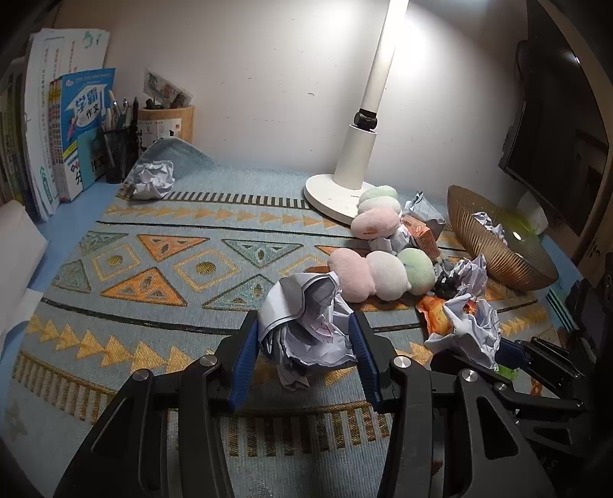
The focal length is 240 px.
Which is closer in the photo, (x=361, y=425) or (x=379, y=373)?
(x=379, y=373)

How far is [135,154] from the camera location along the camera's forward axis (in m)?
0.30

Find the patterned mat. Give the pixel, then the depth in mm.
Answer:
(161, 249), 205 mm

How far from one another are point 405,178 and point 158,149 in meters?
0.46

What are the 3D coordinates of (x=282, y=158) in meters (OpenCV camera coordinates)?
(-0.038, -0.173, 0.393)

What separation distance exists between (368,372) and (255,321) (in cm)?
5.8

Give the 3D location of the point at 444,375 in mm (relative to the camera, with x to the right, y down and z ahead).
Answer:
(52, 44, 67)

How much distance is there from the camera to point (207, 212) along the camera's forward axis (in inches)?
10.55

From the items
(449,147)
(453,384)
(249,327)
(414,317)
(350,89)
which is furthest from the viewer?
(449,147)

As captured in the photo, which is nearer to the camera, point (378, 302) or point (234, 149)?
point (378, 302)

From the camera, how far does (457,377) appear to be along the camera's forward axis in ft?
0.21

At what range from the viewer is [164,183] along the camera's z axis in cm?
26.5

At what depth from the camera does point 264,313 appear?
0.363 ft

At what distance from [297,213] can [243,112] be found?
0.21 metres

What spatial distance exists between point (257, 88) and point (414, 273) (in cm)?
35.9

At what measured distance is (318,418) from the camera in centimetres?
12.0

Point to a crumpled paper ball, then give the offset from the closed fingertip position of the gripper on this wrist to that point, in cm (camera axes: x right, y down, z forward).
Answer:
[307, 330], offset (0.2, 0.0, -2.4)

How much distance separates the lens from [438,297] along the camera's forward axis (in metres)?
0.20

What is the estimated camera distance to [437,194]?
470 millimetres
